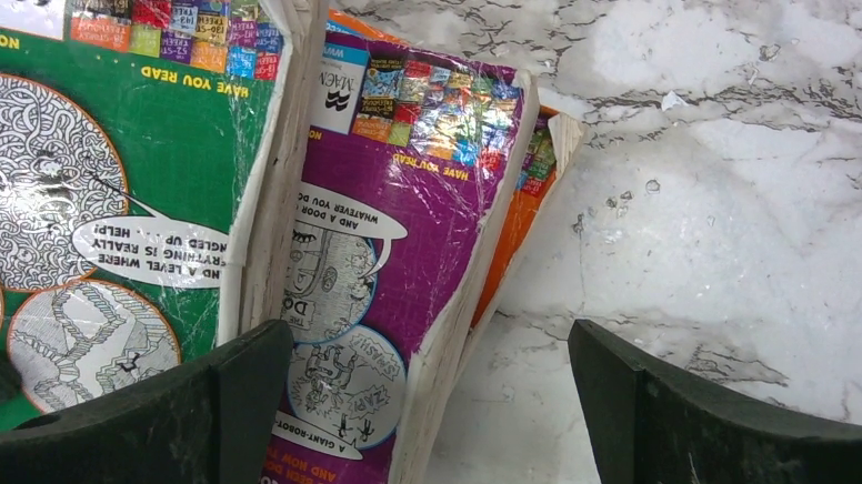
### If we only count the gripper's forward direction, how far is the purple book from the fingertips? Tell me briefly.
4.4 cm ahead.

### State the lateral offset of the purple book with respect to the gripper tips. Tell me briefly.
Looks like 0.6 cm to the left.

